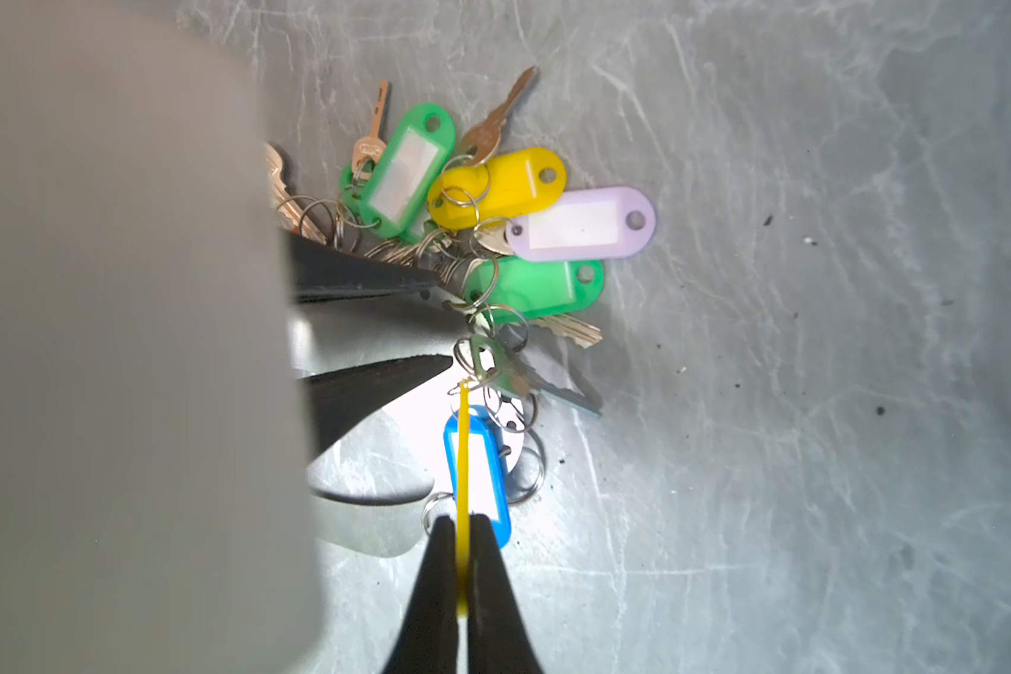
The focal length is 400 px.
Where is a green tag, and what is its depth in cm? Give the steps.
Position in the image: (390, 200)
Edges: (366, 223), (448, 116)
Size in pixels = sqrt((448 - 366)^2 + (223 - 116)^2) = 135 px
Real size: about 4.8 cm
Depth = focal length * real size / size in pixels = 400 * 4.8 / 135 = 14.2 cm
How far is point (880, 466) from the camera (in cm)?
12.5
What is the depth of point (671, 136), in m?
0.132
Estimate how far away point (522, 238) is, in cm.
14.0
